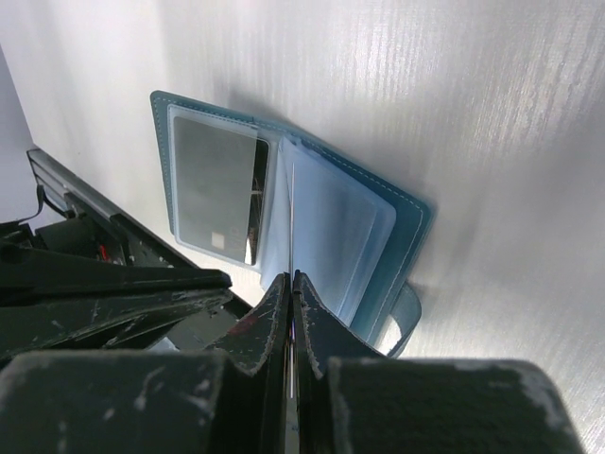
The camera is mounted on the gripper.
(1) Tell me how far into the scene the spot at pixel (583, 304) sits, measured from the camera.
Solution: Approximately 4.7 inches.
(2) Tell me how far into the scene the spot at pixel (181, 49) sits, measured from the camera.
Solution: Approximately 8.9 inches.
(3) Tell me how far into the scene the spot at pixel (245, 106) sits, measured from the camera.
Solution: Approximately 8.0 inches.
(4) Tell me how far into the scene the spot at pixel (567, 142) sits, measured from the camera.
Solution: Approximately 4.2 inches.
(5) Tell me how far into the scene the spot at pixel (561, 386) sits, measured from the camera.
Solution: Approximately 5.2 inches.
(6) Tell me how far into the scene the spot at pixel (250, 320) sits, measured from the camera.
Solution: Approximately 3.7 inches.
